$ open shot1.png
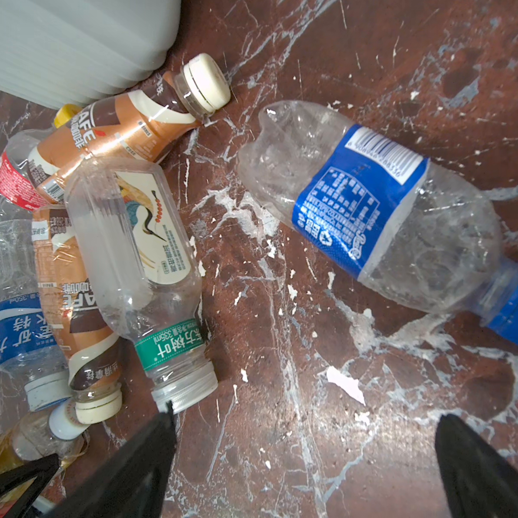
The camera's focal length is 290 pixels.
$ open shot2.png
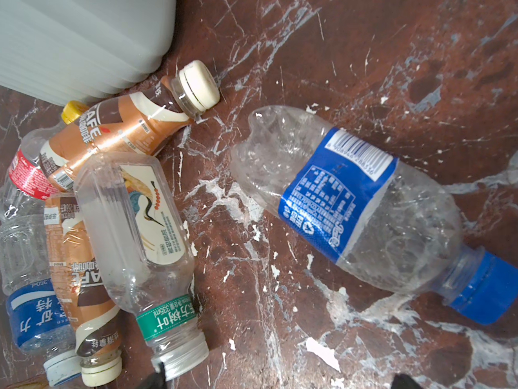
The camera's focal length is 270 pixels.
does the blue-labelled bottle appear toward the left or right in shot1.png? right
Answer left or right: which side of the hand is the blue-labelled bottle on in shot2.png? right
